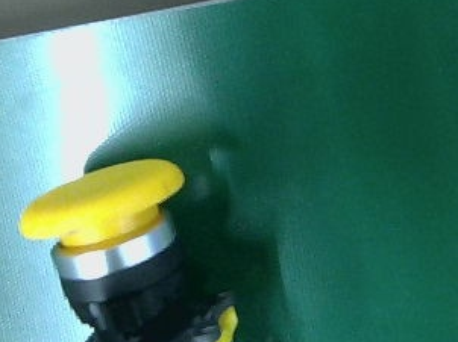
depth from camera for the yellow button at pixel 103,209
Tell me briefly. Along the camera's viewing axis, the yellow button at pixel 103,209 is 16.0 centimeters out.
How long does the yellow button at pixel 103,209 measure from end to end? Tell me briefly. At its longest, the yellow button at pixel 103,209 measures roughly 3.9 centimeters.
